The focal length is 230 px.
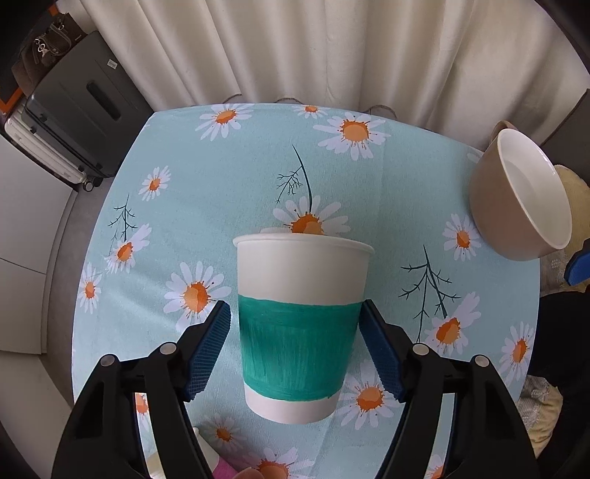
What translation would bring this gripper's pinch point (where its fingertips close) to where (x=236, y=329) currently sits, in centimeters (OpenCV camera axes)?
(-4.2, 2.4, 2.0)

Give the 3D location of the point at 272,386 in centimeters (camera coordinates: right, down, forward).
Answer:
(-1.1, 6.3, 8.8)

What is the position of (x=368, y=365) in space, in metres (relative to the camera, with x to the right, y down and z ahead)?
(0.049, 0.081, 0.135)

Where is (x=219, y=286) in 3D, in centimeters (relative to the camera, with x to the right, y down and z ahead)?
(-5.6, 2.9, 16.0)

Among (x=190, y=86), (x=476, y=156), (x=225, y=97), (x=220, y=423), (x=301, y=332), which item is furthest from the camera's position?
(x=225, y=97)

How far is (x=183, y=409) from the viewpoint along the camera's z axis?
0.048m

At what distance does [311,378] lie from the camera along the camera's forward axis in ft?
0.287

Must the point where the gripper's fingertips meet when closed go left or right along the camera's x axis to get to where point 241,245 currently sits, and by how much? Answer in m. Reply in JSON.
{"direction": "left", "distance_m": 0.025}

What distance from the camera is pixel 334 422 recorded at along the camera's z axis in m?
0.125

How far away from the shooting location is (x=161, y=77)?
584mm

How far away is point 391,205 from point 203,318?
16.7cm

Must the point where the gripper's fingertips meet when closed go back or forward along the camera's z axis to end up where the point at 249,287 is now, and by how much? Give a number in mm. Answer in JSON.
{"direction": "back", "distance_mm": 35}

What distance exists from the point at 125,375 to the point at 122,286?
15.0 cm

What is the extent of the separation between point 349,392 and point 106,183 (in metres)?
1.204

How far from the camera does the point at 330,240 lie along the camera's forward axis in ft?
0.290

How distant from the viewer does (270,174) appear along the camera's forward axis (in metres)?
0.181

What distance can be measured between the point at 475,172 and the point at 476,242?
0.190 ft

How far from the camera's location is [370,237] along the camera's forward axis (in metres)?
0.159

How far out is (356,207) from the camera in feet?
0.544

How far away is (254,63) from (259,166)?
65.1 centimetres

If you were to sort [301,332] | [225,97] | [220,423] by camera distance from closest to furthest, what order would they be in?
1. [301,332]
2. [220,423]
3. [225,97]

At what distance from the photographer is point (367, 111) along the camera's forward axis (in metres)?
0.674

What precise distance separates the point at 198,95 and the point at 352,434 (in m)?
1.015

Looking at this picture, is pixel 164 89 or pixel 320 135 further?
pixel 164 89

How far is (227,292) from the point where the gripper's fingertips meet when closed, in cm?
5.7

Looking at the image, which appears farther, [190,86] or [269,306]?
[190,86]

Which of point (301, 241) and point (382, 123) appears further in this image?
point (382, 123)
